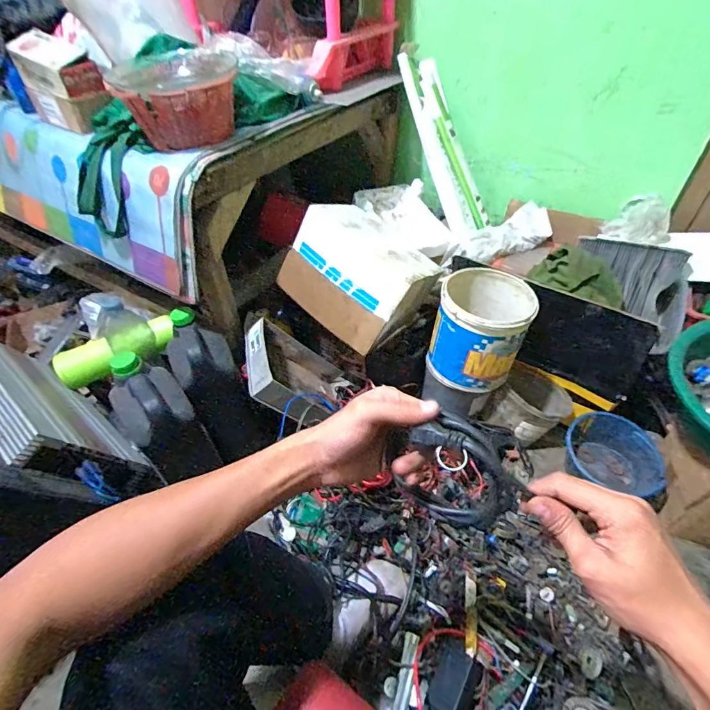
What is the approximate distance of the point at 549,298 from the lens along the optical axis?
0.825m

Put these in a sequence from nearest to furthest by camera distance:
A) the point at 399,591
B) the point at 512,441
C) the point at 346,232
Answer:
1. the point at 399,591
2. the point at 346,232
3. the point at 512,441

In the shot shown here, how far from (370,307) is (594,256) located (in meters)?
0.477

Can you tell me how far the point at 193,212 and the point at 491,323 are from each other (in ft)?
1.825

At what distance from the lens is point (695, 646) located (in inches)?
9.47

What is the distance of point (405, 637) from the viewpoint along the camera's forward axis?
0.678 metres

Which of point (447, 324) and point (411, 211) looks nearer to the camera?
point (447, 324)

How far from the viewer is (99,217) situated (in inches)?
30.33

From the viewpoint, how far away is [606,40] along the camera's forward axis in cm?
81.8

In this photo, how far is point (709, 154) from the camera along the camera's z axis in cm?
85.2

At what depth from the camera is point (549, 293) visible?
0.822 meters

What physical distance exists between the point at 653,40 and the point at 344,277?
74.7cm

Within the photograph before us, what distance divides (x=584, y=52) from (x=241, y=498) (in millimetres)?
1072

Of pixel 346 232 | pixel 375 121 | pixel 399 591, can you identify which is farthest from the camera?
pixel 375 121

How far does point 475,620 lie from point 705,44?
3.605 feet

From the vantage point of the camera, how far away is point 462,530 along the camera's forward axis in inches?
30.14

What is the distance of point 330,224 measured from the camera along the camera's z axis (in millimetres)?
817

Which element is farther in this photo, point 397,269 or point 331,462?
point 397,269

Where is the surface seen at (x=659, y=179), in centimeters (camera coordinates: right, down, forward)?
(67.1, -38.8, 89.9)

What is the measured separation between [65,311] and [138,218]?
2.485ft

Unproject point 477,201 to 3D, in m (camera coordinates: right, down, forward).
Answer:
(0.320, -0.403, 1.069)

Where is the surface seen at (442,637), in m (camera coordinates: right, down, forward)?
(0.141, 0.456, 0.656)

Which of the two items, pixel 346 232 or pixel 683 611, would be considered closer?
pixel 683 611
